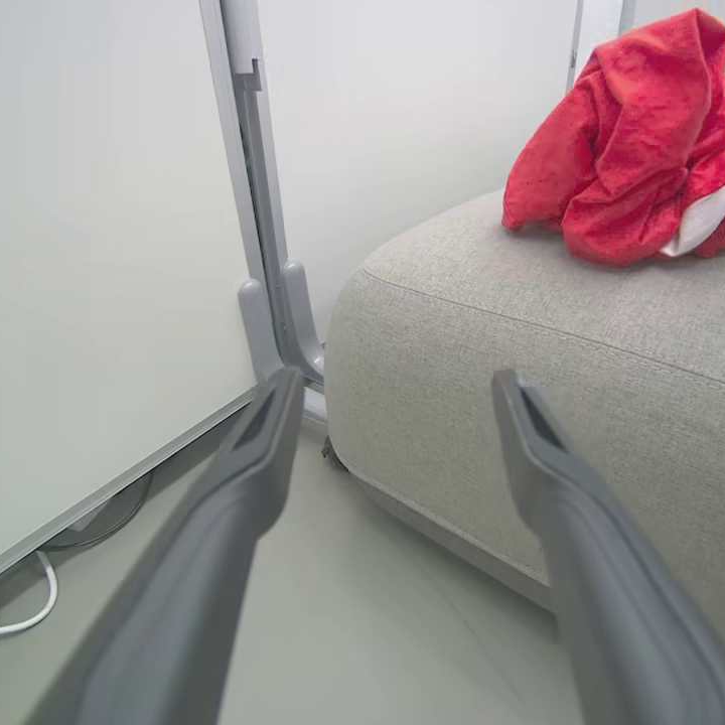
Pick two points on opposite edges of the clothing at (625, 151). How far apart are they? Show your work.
Real span ~ 15.3 cm
Edges: (588, 57), (667, 257)
Span in the image = sqrt((667 - 588)**2 + (257 - 57)**2) = 215 px
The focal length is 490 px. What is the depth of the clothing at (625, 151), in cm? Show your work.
Depth = focal length * real span / span in the image = 490 * 15.3 / 215 = 34.9 cm
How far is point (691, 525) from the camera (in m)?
0.31
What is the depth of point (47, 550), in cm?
58.2
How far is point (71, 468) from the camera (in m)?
0.54
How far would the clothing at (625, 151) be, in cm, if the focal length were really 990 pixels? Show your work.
Depth = focal length * real span / span in the image = 990 * 15.3 / 215 = 70.5 cm
